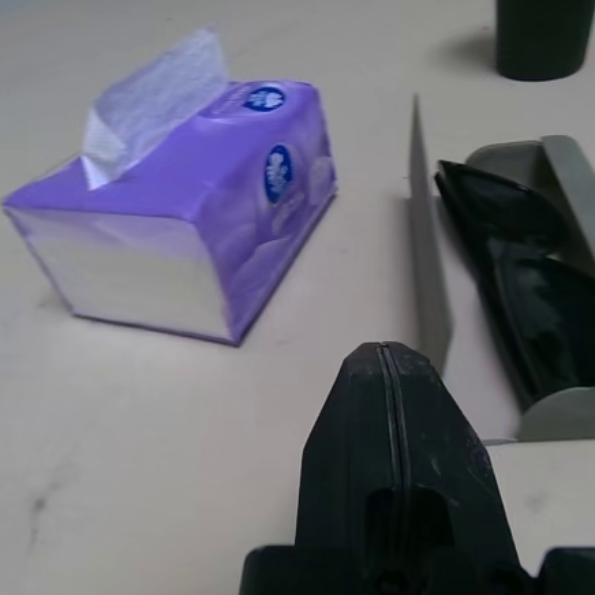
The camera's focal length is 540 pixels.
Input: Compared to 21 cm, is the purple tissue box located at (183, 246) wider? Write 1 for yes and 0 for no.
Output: 0
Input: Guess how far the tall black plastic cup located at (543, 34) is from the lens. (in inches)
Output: About 13.6 in
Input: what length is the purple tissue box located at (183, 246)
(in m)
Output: About 0.147 m
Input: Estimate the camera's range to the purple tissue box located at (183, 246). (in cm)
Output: About 19.5 cm
